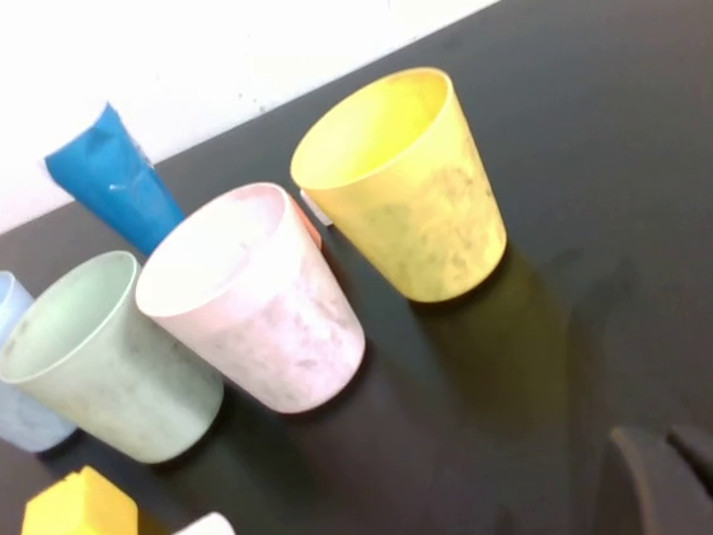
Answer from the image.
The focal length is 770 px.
**How far does the surface at (675, 47) lie from the point of view of this shot?**
Around 0.385 meters.

**If I'm looking through this camera, how far away is the surface at (257, 320)?**
Around 0.287 meters.

**Which is more close to camera, the surface at (257, 10) or the surface at (212, 243)?**
The surface at (212, 243).

**Taking depth into account, what's the distance between the surface at (381, 519) and the surface at (303, 56)?**
Around 0.388 meters.

**Can you tell me whether the surface at (303, 56) or the surface at (381, 519) is closer to the camera?**
The surface at (381, 519).

